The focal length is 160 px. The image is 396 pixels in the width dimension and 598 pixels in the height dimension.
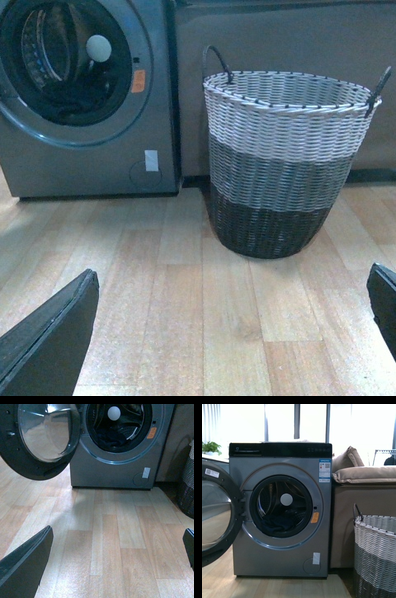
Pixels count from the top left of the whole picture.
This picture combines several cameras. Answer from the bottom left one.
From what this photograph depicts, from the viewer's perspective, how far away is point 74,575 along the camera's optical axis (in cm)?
63.3

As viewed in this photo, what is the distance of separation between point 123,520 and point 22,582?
885 mm

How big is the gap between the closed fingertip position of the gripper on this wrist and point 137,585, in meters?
0.602

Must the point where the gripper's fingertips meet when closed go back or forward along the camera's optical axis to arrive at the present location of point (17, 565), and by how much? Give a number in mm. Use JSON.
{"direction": "back", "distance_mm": 32}

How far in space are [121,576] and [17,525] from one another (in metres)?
0.591

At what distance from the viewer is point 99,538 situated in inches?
31.66

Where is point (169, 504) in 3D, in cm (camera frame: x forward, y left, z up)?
(109.1, -49.9, -2.6)

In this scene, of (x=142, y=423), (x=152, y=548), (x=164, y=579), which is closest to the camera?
(x=164, y=579)

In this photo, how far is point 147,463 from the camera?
1058 mm

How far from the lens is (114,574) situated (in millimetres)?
639

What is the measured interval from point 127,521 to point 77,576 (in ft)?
1.400

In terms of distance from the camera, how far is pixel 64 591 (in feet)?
1.890

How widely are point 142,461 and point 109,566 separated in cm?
69.5

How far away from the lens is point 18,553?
0.249 ft

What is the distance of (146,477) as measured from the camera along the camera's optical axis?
111.6 centimetres

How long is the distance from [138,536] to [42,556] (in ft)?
2.606

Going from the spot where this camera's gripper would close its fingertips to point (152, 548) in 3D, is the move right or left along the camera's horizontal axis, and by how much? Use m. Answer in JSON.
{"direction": "right", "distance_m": 0.253}

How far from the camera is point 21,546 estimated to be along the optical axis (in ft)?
0.265

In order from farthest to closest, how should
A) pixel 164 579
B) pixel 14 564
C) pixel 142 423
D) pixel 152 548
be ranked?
pixel 142 423, pixel 152 548, pixel 164 579, pixel 14 564

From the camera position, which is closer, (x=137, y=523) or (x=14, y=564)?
(x=14, y=564)

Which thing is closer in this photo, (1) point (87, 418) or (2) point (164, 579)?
(2) point (164, 579)

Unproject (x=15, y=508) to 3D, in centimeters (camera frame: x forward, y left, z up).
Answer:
(97.5, 49.0, -4.3)

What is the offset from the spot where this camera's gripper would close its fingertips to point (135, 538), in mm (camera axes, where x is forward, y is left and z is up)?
(717, -185, -170)

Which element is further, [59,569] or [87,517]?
[87,517]

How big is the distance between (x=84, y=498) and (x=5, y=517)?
476 millimetres

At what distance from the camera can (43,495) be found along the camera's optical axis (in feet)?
3.600

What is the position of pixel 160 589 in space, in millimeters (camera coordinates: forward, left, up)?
(589, -239, -333)
